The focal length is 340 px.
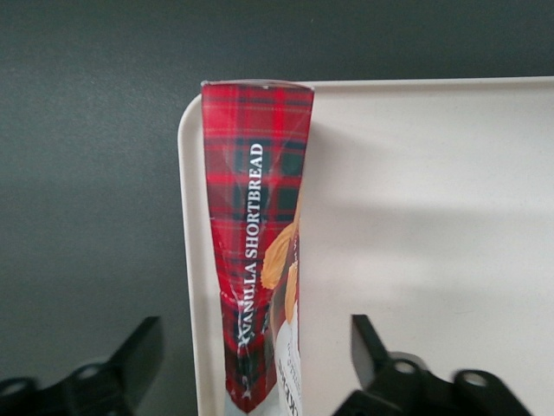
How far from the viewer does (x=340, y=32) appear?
214 mm

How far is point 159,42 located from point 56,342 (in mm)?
219

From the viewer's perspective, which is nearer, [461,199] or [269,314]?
[269,314]

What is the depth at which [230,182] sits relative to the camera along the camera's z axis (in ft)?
0.381

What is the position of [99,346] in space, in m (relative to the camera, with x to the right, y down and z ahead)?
(-0.129, 0.096, 0.239)

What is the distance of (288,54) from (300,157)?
126mm

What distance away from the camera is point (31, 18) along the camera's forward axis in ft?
0.682

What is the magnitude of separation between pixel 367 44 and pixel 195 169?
5.42 inches

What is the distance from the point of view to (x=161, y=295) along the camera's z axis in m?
0.235

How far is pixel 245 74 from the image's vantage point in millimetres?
216

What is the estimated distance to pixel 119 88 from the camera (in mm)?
215

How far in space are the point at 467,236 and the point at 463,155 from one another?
0.056 meters

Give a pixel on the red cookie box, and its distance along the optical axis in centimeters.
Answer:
(257,235), 11.9 centimeters

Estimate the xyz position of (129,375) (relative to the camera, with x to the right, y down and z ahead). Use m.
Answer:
(-0.052, 0.057, 0.116)

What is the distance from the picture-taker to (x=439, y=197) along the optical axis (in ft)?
0.754

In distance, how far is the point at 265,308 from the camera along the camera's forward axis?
128 millimetres

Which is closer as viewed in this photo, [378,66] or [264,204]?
[264,204]

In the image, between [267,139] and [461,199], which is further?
[461,199]
